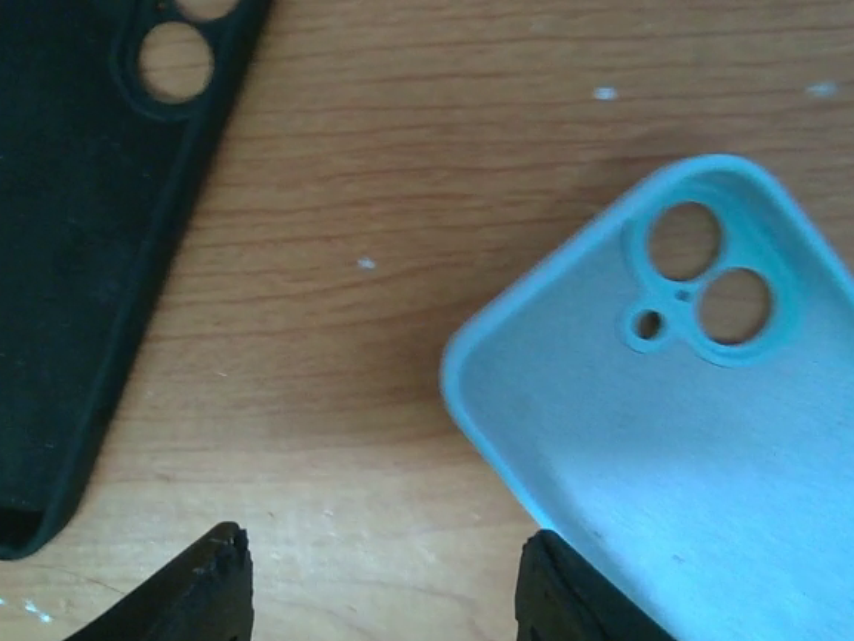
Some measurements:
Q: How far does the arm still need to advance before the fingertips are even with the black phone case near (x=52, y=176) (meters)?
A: 0.054 meters
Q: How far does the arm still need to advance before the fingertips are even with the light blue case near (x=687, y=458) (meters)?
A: 0.032 meters
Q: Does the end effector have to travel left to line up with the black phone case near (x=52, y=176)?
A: yes
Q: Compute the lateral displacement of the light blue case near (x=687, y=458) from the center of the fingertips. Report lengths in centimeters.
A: right 6.5 centimeters
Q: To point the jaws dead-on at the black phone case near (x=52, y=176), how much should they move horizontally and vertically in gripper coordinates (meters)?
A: left 0.072 meters; up 0.050 meters
